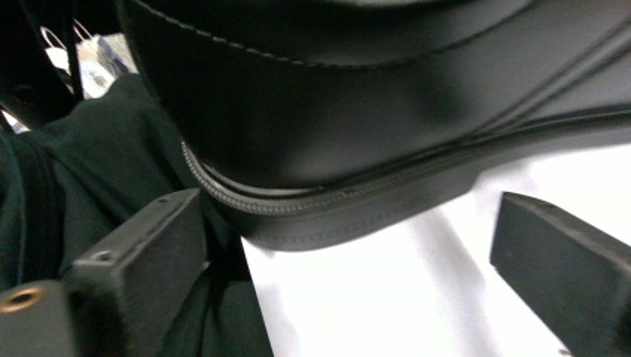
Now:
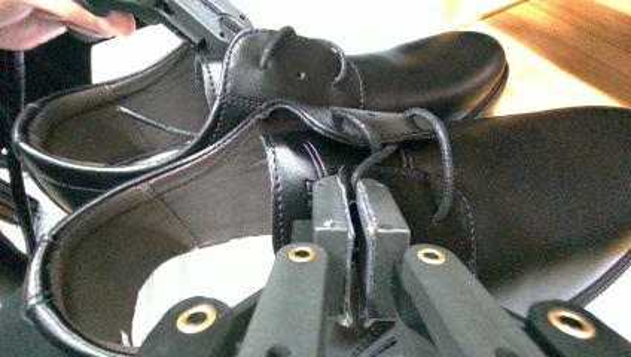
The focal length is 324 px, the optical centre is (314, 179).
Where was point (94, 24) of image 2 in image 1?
out of view
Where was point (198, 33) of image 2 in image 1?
out of view
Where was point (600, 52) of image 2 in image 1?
out of view
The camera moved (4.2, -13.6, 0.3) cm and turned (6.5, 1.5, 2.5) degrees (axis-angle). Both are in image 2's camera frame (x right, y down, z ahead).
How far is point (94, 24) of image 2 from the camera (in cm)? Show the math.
Match in image 1: out of view, so can't triangulate
Estimated depth ≈ 15.3 cm
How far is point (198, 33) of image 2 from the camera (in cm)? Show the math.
Match in image 1: out of view, so can't triangulate
Estimated depth ≈ 15.5 cm
